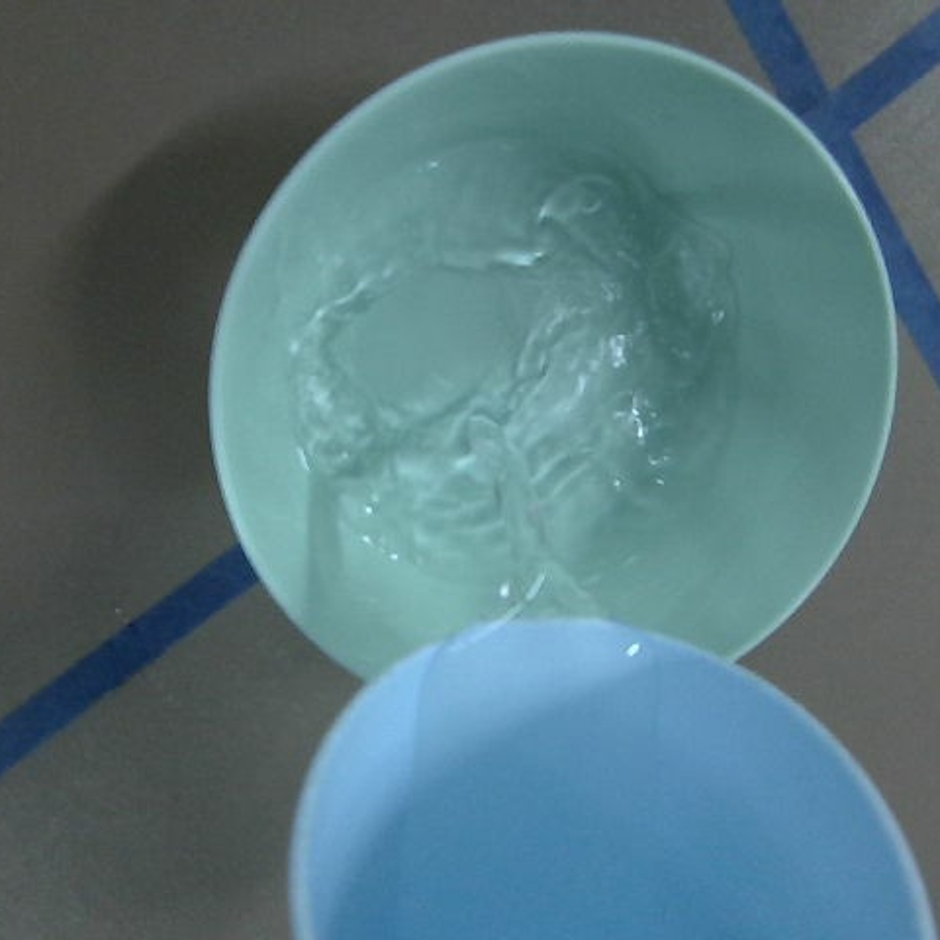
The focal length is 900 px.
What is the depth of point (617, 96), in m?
0.152
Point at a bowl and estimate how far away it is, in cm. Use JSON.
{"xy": [551, 361], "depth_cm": 19.0}
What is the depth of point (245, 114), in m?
0.172
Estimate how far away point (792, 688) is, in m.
0.226
